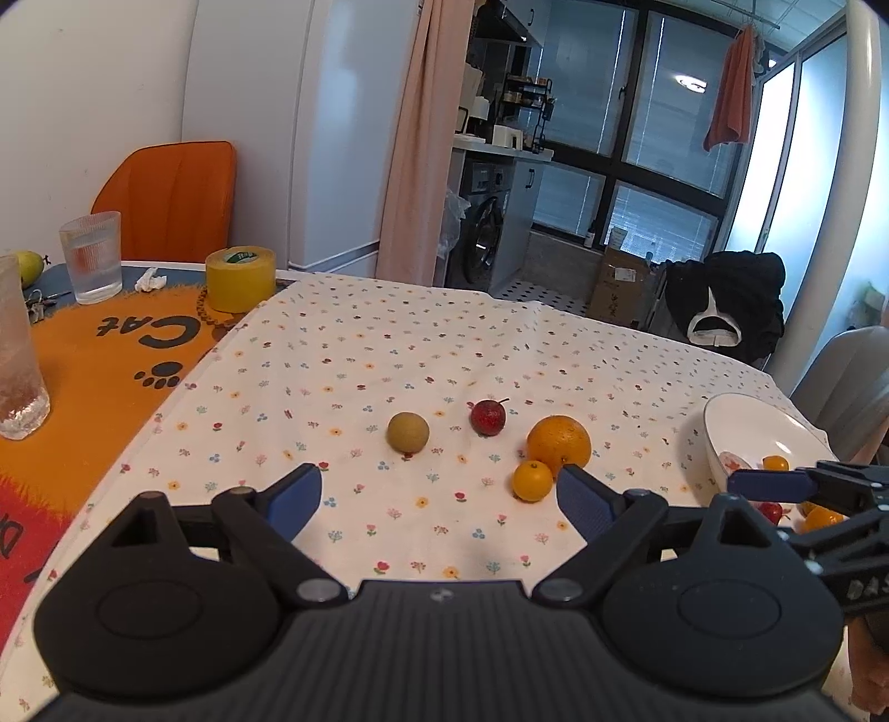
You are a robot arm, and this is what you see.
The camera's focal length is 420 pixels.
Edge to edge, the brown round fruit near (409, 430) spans 27 mm.
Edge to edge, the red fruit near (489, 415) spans 26 mm.
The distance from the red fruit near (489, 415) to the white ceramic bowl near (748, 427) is 273 mm.
